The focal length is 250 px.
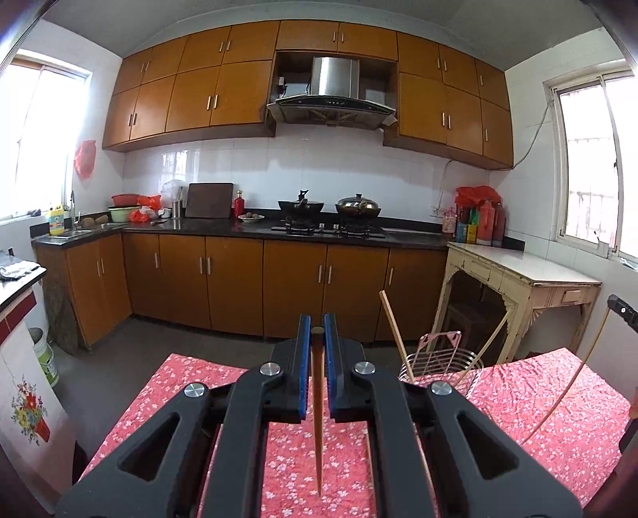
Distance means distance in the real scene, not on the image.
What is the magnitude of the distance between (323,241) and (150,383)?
45.95 inches

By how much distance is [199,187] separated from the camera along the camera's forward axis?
1.806 meters

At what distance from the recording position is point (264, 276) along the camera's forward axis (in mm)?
1457

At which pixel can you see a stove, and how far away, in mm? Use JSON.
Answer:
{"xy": [327, 229], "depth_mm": 1559}

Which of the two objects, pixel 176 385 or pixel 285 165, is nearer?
pixel 176 385

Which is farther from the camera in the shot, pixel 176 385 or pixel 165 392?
pixel 176 385

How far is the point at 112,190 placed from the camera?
66.08 inches

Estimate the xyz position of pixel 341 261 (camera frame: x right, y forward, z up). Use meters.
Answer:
(0.134, 1.439, -0.014)

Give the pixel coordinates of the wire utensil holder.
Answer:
(442, 365)

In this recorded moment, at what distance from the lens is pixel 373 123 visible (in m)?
1.605

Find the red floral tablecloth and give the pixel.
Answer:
(532, 392)

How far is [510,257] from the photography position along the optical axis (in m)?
1.048

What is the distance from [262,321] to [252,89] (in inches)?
62.30

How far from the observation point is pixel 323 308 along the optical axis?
1517mm

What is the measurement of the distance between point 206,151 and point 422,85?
1797 mm

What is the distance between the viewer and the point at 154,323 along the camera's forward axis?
1.537m

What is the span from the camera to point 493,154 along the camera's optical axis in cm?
146.0

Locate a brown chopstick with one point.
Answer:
(318, 438)

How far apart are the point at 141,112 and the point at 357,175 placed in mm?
1892

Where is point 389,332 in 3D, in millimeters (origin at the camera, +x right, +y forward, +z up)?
(485, 1578, -499)

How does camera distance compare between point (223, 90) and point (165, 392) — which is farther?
point (223, 90)
